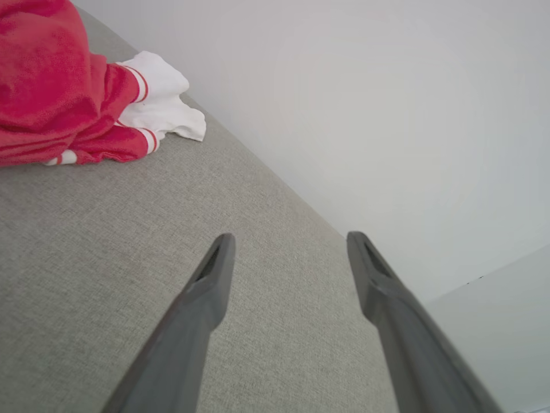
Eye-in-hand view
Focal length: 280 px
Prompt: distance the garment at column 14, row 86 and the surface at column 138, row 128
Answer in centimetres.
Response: 11.4 centimetres

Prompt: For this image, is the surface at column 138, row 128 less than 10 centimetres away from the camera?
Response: no

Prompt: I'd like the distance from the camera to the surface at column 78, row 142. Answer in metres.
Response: 0.200 metres

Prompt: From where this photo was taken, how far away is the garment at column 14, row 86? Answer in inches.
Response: 5.3 inches

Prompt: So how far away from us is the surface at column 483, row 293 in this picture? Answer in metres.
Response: 0.765 metres

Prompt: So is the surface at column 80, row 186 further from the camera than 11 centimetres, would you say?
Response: yes

